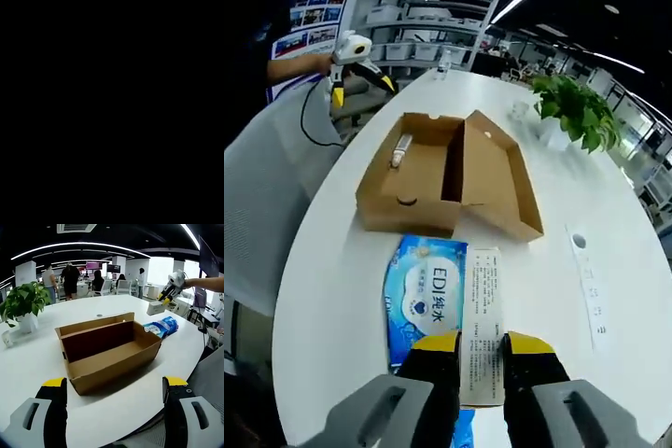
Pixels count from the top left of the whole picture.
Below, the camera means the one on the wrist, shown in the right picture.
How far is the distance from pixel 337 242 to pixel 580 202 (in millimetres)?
601

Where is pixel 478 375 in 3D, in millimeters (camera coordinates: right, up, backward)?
(13, -85, -86)

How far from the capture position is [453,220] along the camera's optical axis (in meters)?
0.295

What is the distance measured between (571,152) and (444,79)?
2.862 ft

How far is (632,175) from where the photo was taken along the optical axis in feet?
8.454

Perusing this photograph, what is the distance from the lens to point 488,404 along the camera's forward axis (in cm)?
7.2

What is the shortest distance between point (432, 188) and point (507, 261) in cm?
20.4

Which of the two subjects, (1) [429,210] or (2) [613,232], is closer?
(1) [429,210]

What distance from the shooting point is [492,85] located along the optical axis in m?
1.111

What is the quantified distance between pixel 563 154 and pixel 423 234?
639 mm

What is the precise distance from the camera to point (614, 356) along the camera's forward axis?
222 millimetres

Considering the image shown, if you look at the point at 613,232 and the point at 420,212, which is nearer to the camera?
the point at 420,212

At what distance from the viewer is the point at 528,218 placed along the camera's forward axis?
14.02 inches

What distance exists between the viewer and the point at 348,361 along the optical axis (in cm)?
20.0

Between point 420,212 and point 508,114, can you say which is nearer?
point 420,212

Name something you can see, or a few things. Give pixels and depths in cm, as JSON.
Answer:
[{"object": "white pack", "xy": [481, 317], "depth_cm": 11.3}, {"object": "box", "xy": [419, 177], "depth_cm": 41.6}, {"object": "white strip", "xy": [587, 286], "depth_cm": 31.5}, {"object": "blue soft pack", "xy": [424, 298], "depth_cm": 24.2}]

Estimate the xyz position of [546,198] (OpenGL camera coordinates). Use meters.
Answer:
(0.245, 0.069, -0.451)

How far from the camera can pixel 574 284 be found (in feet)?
1.033
